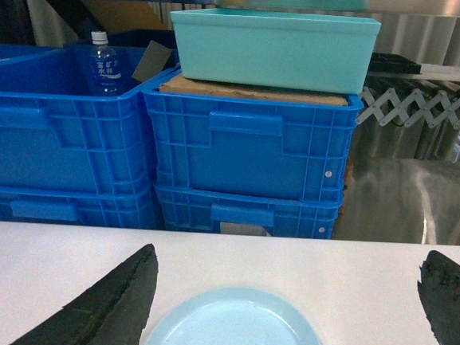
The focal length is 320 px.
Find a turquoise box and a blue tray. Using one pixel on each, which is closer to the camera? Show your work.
Turquoise box: pixel (275, 47), depth ≈ 47.9 cm
Blue tray: pixel (232, 334), depth ≈ 35.9 cm
Comparison: 35.9 < 47.9
Closer: blue tray
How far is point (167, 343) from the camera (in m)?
0.345
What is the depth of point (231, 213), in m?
0.525
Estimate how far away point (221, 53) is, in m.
0.500
